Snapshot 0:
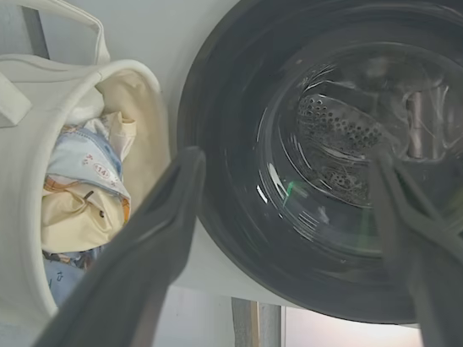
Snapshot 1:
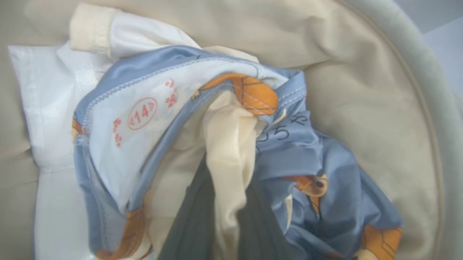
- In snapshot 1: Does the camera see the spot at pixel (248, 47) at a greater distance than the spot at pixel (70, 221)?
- no
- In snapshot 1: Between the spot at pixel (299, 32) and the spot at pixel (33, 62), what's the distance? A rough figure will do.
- Somewhere around 19 centimeters.
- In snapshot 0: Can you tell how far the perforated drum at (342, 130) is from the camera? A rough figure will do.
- The camera is 55 centimeters from the perforated drum at (342, 130).
